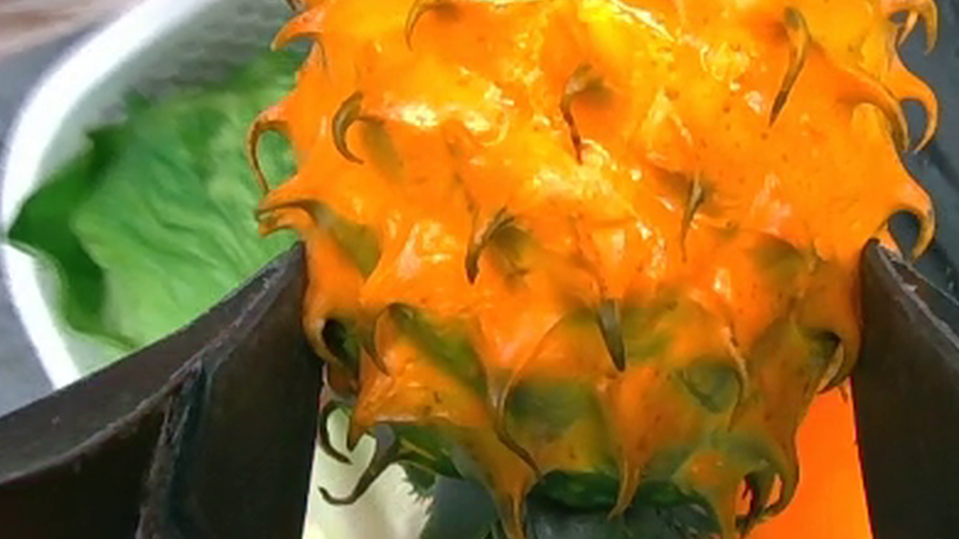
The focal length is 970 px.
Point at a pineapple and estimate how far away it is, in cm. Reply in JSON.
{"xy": [596, 124], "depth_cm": 11.4}
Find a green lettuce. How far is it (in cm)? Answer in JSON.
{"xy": [141, 225], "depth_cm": 28.0}
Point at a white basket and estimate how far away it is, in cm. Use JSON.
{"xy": [207, 20], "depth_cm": 28.9}
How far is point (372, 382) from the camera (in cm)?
12.1
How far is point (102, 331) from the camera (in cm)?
28.8
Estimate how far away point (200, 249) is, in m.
0.28
